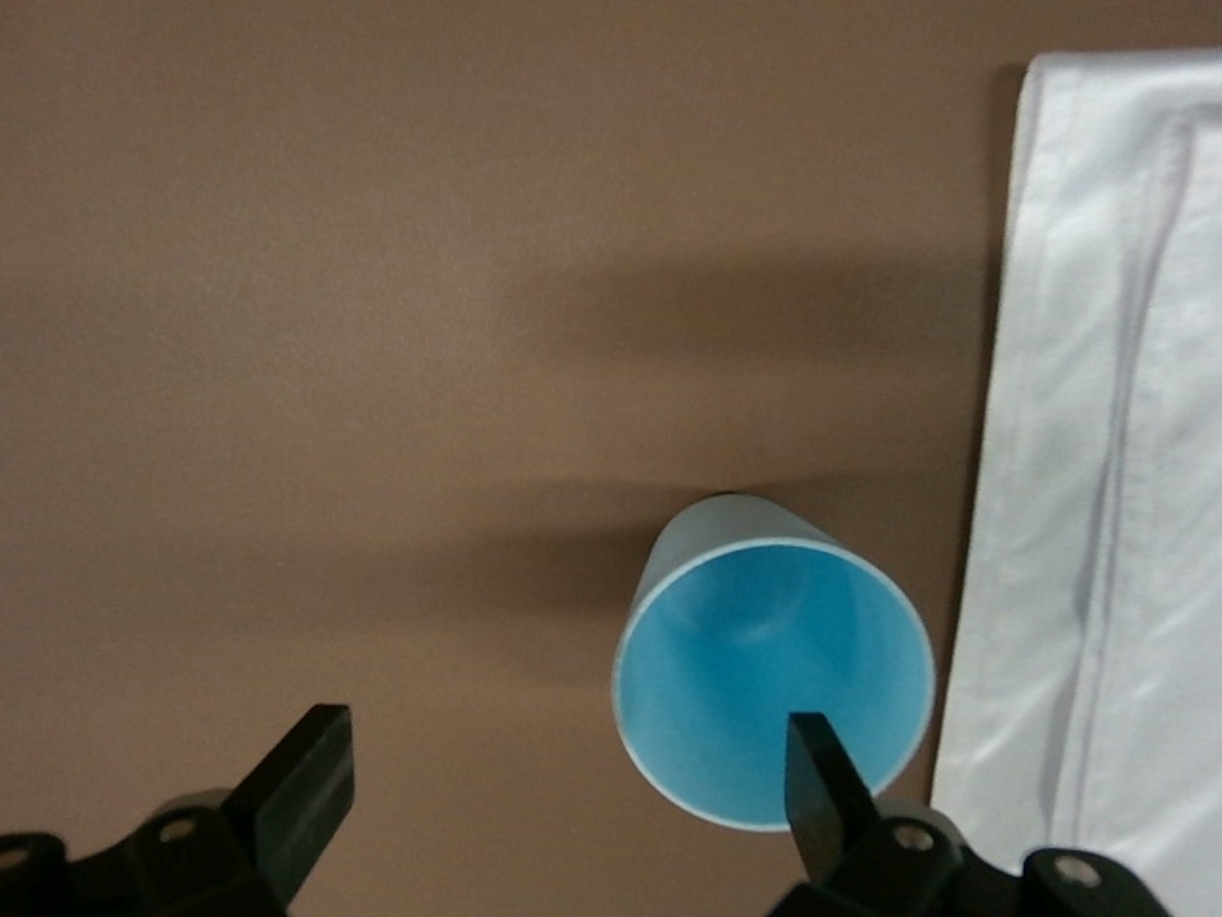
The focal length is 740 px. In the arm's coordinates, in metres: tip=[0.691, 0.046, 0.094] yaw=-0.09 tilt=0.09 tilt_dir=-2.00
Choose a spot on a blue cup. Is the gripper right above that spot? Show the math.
Blue cup: pixel (760, 621)
Spot straight below the gripper: (596, 596)
Gap right in the picture ≈ 0.057 m
Gap up in the picture ≈ -0.010 m
Picture right, in the arm's axes = (cos(yaw), sin(yaw)) = (cos(-0.09), sin(-0.09)) = (0.996, -0.090)
Picture up, in the arm's axes = (-sin(yaw), cos(yaw)) = (0.090, 0.996)
Move = gap right * picture right + gap up * picture up = 0.057 * (0.996, -0.090) + (-0.010) * (0.090, 0.996) = (0.056, -0.015) m
Goal = tip + move = (0.691, 0.046) + (0.056, -0.015) = (0.747, 0.031) m
Length of the move = sqrt(0.056^2 + (-0.015)^2) = 0.058 m
Lined up (within 0.02 m)? 0.058 >= 0.02, so no
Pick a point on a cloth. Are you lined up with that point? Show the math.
Cloth: pixel (1083, 696)
Spot straight below the gripper: (596, 596)
Gap right in the picture ≈ 0.170 m
Gap up in the picture ≈ -0.039 m
Picture right, in the arm's axes = (cos(yaw), sin(yaw)) = (cos(-0.09), sin(-0.09)) = (0.996, -0.090)
Picture up, in the arm's axes = (-sin(yaw), cos(yaw)) = (0.090, 0.996)
Move = gap right * picture right + gap up * picture up = 0.170 * (0.996, -0.090) + (-0.039) * (0.090, 0.996) = (0.166, -0.054) m
Goal = tip + move = (0.691, 0.046) + (0.166, -0.054) = (0.857, -0.008) m
Length of the move = sqrt(0.166^2 + (-0.054)^2) = 0.175 m
Lined up (within 0.02 m)? 0.175 >= 0.02, so no
